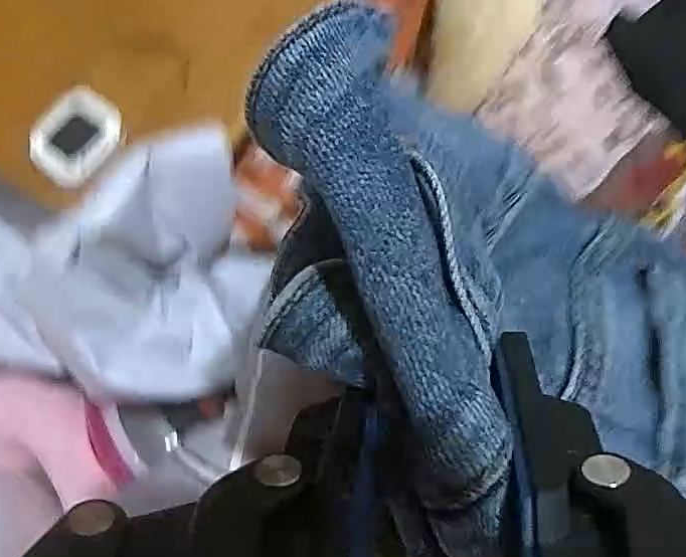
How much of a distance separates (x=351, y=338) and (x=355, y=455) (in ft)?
0.07

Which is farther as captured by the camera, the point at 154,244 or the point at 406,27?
the point at 406,27

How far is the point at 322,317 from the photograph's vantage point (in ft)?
0.35

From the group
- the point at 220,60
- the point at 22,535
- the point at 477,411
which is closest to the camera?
the point at 477,411

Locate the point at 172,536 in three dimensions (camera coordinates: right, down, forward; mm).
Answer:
(-24, 35, 77)

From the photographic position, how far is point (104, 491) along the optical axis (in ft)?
0.89

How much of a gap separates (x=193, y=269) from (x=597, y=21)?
0.860 feet

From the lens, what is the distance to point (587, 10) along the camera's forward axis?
0.32 metres

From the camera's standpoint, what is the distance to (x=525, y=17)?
11.51 inches

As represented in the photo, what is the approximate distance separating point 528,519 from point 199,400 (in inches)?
9.53

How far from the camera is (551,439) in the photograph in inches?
3.30

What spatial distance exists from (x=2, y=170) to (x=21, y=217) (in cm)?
8.9

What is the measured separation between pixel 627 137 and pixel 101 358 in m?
0.28

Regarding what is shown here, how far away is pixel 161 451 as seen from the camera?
28.2 cm

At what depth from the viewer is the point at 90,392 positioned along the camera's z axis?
282mm

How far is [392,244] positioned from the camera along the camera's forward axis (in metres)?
0.10

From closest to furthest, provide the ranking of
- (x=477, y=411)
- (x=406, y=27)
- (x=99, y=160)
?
(x=477, y=411)
(x=99, y=160)
(x=406, y=27)

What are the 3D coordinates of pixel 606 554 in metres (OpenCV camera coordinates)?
(0.031, 0.035, 0.067)

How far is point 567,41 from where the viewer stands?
0.28 m

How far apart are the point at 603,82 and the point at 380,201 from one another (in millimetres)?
248

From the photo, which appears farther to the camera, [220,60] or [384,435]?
[220,60]

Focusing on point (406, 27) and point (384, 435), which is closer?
point (384, 435)

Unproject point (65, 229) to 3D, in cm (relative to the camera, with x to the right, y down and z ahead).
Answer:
(-11.7, -1.7, 24.1)
